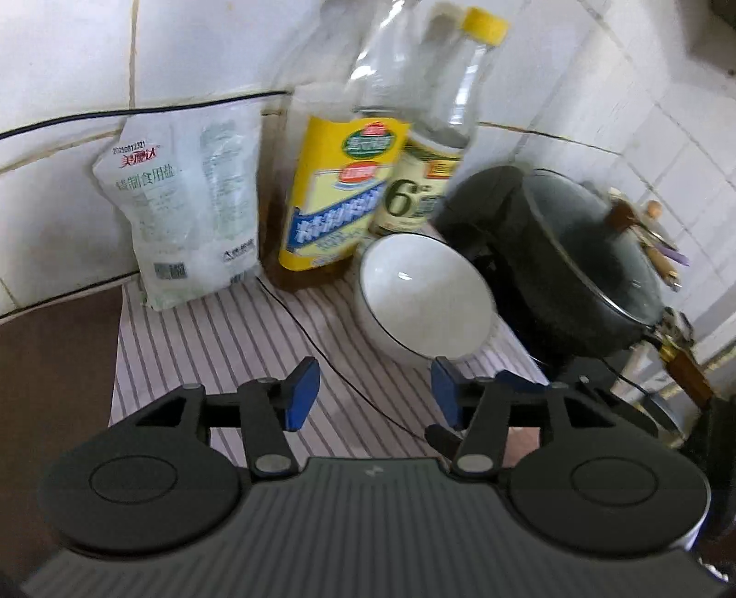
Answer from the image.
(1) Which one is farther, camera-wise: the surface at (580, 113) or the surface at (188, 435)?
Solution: The surface at (580, 113).
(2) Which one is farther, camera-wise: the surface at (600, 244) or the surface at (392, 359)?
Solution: The surface at (600, 244).
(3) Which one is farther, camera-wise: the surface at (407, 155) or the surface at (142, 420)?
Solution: The surface at (407, 155).
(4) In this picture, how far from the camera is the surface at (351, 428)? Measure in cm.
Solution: 22.7 centimetres.
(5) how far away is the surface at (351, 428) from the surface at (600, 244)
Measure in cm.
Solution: 31.1 centimetres.
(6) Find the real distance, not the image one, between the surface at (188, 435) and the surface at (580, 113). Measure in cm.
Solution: 64.9 centimetres.
